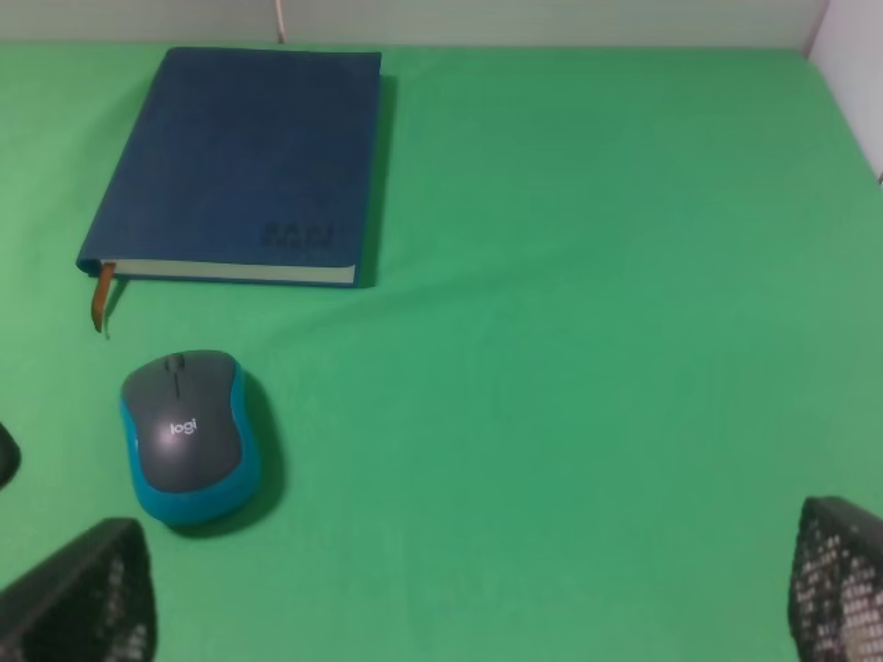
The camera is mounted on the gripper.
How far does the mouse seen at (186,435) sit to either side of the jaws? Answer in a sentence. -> With respect to the gripper tips, the lateral displacement of the mouse seen at (186,435) is 4.3in left.
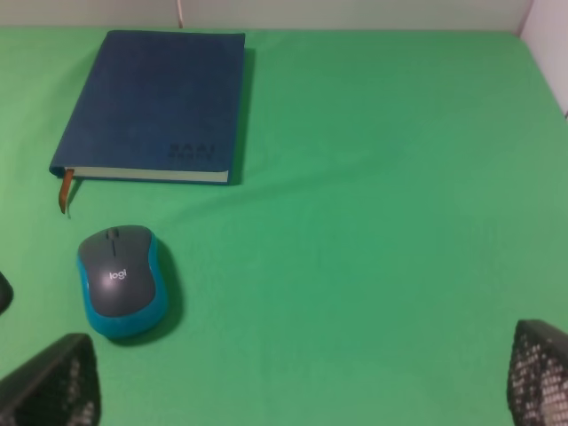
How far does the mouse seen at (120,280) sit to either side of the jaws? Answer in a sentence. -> With respect to the gripper tips, the lateral displacement of the mouse seen at (120,280) is 4.3in left.
